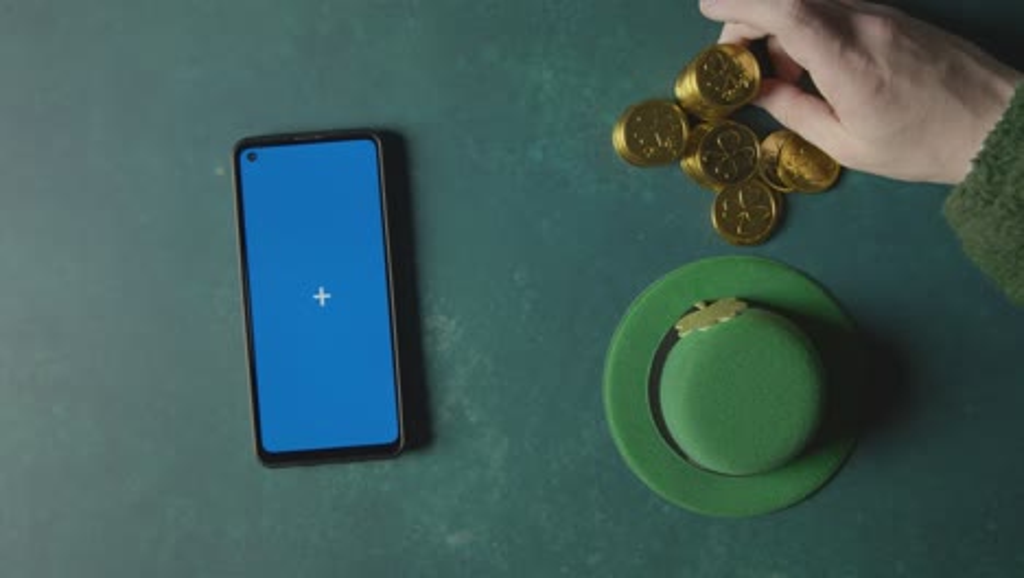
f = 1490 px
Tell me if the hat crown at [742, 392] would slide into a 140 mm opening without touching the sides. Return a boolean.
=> true
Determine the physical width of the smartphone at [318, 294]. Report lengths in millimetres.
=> 72 mm
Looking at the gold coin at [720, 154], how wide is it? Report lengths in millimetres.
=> 38 mm
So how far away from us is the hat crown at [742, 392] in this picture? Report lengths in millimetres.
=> 691 mm
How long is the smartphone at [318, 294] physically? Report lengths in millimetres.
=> 155 mm
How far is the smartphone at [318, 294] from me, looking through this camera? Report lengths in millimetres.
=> 719 mm
